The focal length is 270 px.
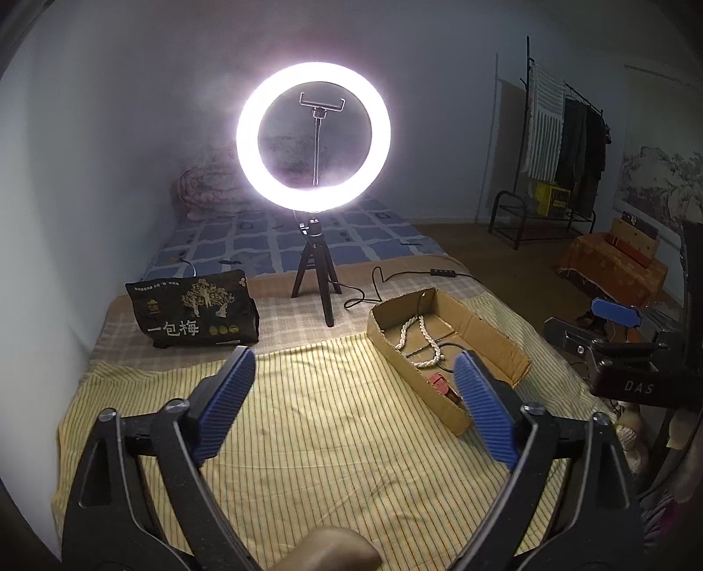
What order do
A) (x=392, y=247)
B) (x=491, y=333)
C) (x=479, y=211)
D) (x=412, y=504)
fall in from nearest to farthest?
1. (x=412, y=504)
2. (x=491, y=333)
3. (x=392, y=247)
4. (x=479, y=211)

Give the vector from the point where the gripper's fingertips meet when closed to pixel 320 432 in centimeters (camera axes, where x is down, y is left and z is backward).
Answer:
(17.5, 4.2, -19.1)

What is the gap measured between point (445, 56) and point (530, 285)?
5.530 feet

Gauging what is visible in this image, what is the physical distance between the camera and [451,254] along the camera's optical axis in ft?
5.421

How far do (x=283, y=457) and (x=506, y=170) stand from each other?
257.9cm

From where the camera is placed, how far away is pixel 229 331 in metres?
0.431

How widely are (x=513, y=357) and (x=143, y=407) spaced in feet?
2.010

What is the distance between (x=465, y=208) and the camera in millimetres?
2124

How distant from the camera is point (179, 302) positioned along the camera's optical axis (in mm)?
396

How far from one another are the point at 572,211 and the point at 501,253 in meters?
1.199

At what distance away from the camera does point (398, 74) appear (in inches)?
55.63

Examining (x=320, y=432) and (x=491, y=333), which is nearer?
(x=320, y=432)

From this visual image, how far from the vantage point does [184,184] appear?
94.9 cm

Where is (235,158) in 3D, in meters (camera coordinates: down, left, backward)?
(-0.505, 0.494, -0.998)

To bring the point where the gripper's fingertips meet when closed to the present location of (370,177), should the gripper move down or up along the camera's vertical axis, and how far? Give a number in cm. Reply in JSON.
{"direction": "up", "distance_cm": 21.1}

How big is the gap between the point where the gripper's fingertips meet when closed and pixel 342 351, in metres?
0.336

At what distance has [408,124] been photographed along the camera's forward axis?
1.632 metres

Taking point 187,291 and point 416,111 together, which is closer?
point 187,291

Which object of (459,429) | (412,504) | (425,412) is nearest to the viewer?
(412,504)

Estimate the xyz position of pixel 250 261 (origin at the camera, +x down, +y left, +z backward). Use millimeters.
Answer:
(-46, 295, -748)

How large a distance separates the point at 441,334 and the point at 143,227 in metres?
0.937

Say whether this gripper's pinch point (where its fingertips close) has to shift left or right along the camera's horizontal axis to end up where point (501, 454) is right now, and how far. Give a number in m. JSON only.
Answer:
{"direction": "right", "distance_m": 0.048}

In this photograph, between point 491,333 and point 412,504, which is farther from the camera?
point 491,333

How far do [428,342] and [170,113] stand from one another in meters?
1.308

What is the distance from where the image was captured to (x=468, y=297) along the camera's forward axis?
0.613m

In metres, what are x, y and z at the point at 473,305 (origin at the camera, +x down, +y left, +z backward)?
(0.065, -0.278, -0.573)

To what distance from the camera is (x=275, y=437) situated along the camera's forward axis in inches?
12.16
